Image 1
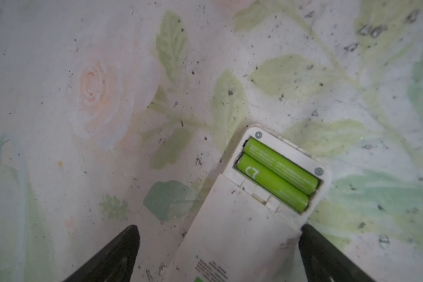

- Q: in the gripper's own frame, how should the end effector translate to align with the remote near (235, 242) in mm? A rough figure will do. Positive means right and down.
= (10, 7)
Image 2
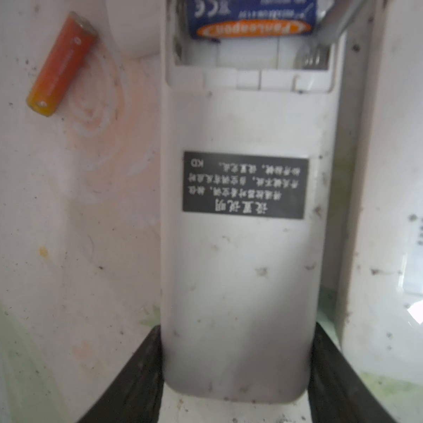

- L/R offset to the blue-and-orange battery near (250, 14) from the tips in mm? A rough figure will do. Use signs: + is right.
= 5
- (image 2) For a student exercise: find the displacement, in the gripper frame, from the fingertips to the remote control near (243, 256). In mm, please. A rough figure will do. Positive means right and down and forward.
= (3, -41, -3)
